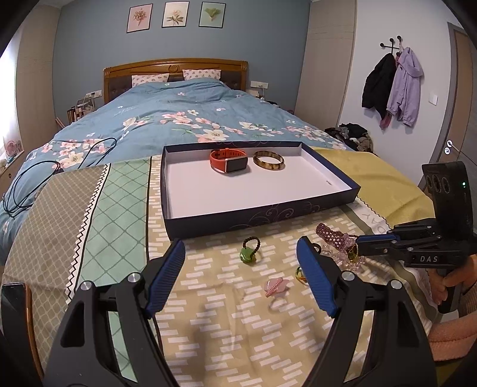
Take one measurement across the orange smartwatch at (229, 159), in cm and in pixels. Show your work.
True span ~ 6.3 cm
Edge pixels: (210, 163), (247, 157)
Span in pixels = sqrt((247 - 210)**2 + (163 - 157)**2) = 37 px
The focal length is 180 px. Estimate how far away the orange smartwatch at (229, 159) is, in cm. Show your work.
Depth = focal length * true span / span in pixels = 180 * 6.3 / 37 = 30.6 cm
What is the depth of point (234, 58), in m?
1.88
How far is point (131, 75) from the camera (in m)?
1.51
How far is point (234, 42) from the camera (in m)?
1.74
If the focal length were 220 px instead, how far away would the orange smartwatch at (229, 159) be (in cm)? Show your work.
Depth = focal length * true span / span in pixels = 220 * 6.3 / 37 = 37.5 cm
